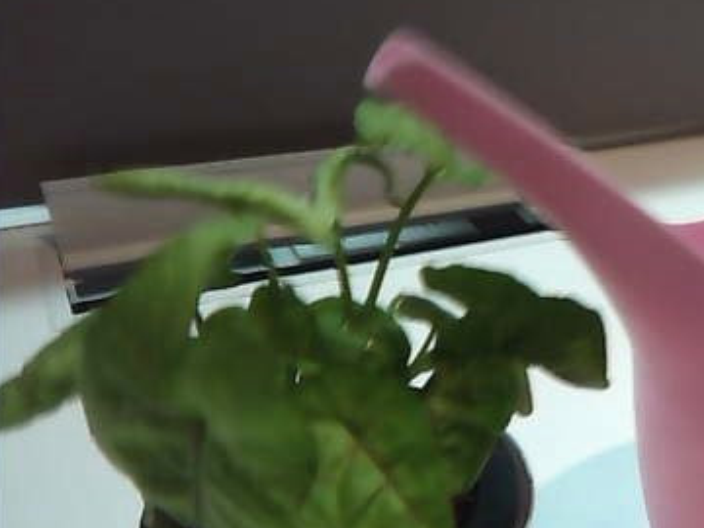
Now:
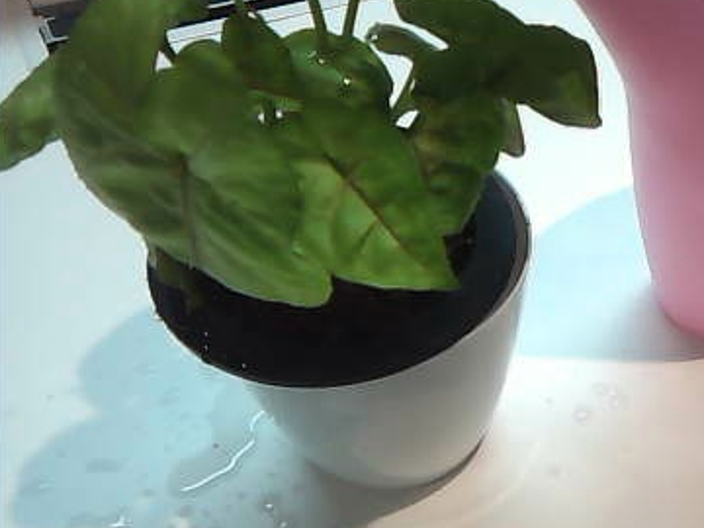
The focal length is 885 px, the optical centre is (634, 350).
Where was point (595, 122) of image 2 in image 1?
[603, 383]
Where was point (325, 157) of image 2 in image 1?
[340, 419]
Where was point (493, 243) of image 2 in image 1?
[495, 501]
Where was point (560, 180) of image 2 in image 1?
[562, 435]
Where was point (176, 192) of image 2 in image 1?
[189, 455]
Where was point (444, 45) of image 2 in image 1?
[463, 313]
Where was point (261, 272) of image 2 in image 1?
out of view
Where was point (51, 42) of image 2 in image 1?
[77, 302]
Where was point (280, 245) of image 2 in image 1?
[287, 509]
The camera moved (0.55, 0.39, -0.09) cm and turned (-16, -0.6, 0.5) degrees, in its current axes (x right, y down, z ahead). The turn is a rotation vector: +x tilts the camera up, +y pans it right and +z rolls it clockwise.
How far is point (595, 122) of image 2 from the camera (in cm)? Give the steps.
In image 1: (603, 383)
Lens distortion: small
With the camera's turn undone = (603, 383) rotated by (16, 0.6, -0.5) degrees = (611, 132)
Shift in x = 611 - 595 = 16 px
Pixels from centre = 611 - 634 = -23 px
Depth = (focal length * move right - pixels from centre * move ahead) / shift = (885 * 0.55 - (-23) * (-0.09)) / 16 = (486.75 - 2.07) / 16 = 484.68 / 16 = 30.3 cm
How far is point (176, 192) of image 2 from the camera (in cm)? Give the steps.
In image 1: (189, 455)
Lens distortion: small
With the camera's turn undone = (189, 455) rotated by (16, 0.6, -0.5) degrees = (198, 210)
Shift in x = 198 - 176 = 22 px
Pixels from centre = 198 - 634 = -436 px
Depth = (focal length * move right - pixels from centre * move ahead) / shift = (885 * 0.55 - (-436) * (-0.09)) / 22 = (486.75 - 39.24) / 22 = 447.51 / 22 = 20.3 cm
